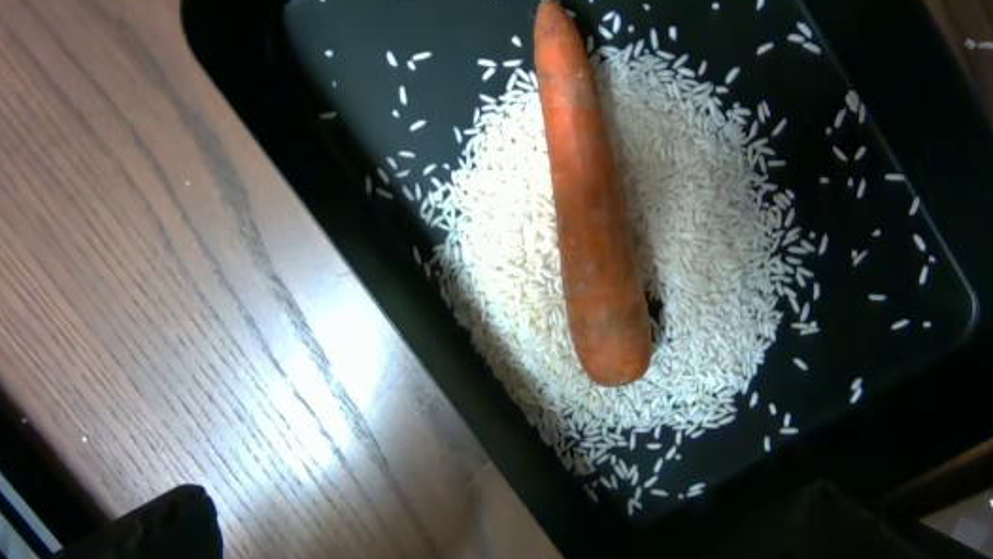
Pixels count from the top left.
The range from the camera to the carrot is 21 centimetres.
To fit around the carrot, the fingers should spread 2 centimetres.
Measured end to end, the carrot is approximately 13 centimetres.
